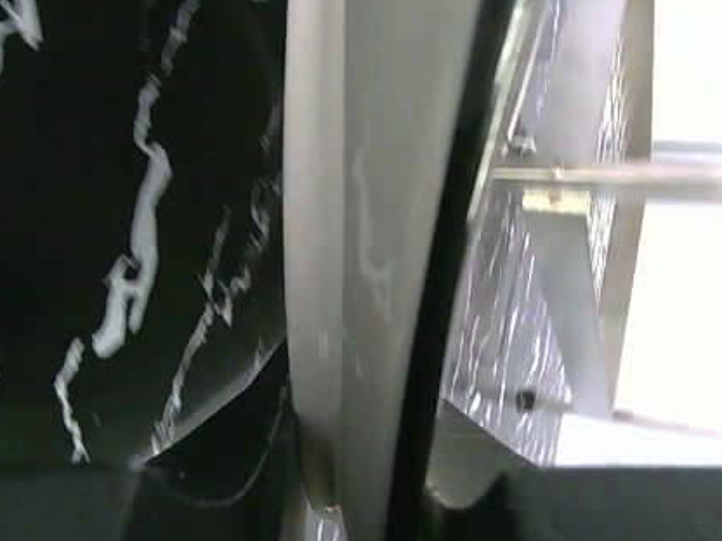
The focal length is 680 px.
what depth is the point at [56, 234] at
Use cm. 14.4 centimetres
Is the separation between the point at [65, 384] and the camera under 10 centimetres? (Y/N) N
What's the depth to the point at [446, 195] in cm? 6.4 centimetres
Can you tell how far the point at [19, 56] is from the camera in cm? 13.1 centimetres
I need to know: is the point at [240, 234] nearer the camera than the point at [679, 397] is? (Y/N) Y
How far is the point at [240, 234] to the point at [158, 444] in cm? 6.4 centimetres
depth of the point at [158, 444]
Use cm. 18.1 centimetres
